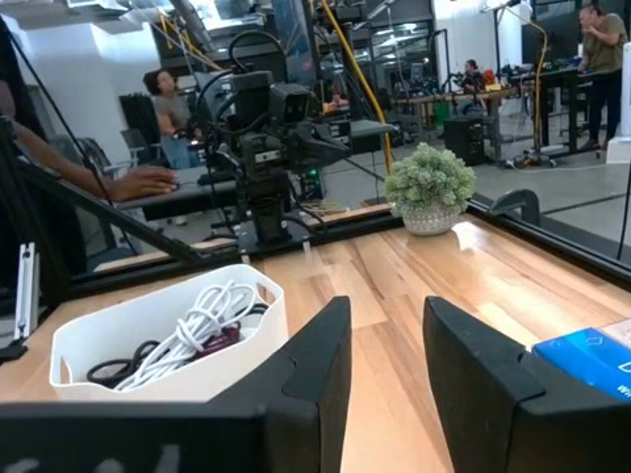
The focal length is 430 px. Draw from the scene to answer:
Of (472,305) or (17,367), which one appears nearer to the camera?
(472,305)

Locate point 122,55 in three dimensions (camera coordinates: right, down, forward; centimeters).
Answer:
(-179.8, -169.8, 414.3)

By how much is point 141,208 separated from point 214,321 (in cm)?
84.1

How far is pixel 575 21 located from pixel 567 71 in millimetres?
489

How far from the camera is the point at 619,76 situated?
393.3 cm

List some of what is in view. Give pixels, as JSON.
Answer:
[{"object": "white cable", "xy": [192, 323]}, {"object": "dark red cable", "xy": [229, 339]}, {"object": "black cable", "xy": [116, 360]}]

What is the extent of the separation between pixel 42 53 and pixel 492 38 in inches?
175.33

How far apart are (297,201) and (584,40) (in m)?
4.54

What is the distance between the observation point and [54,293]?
71.5cm

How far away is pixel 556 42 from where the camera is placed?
4101mm

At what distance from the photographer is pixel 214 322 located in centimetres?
41.6

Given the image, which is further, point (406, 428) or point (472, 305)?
point (472, 305)

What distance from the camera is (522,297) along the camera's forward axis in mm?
473

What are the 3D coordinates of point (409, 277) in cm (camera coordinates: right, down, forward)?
(13.0, 5.7, 57.5)

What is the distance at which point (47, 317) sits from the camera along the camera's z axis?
0.68 meters

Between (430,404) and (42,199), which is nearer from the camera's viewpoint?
(430,404)

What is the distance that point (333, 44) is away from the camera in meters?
1.18

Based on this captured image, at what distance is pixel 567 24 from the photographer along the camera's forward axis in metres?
4.00
